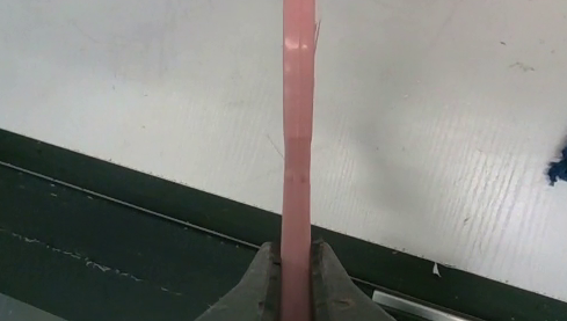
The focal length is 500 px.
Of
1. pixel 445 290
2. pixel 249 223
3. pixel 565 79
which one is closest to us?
pixel 565 79

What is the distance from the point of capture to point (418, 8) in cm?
40.8

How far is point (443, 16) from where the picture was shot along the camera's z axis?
40.2 cm

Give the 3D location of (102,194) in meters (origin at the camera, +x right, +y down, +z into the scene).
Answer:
(-0.178, 0.033, 0.495)

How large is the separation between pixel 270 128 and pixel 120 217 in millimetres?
175

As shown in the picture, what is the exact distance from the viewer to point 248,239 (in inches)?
17.75

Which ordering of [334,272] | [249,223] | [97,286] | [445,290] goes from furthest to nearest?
[97,286] > [249,223] > [445,290] > [334,272]

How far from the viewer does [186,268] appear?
46.3 cm

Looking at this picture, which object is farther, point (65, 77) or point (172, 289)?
point (65, 77)

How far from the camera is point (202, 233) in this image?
18.20 inches

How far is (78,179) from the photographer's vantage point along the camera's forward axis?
0.502m

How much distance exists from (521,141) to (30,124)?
45.4cm

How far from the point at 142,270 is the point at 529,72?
378mm

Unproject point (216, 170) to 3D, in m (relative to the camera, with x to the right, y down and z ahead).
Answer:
(-0.061, 0.010, 0.452)

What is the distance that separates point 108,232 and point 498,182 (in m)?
0.356

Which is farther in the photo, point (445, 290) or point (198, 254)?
point (198, 254)

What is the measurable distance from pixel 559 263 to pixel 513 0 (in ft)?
0.678

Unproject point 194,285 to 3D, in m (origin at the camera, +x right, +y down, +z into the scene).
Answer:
(-0.083, 0.116, 0.460)

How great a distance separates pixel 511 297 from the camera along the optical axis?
15.25 inches

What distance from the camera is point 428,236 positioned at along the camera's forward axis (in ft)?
1.314

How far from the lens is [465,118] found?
0.395 metres

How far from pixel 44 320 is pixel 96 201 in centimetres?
13.6
